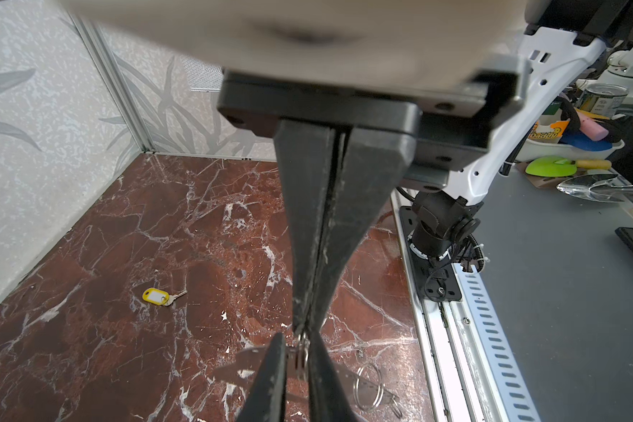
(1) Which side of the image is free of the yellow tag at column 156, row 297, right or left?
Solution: right
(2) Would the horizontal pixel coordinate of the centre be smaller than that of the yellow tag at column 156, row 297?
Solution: no
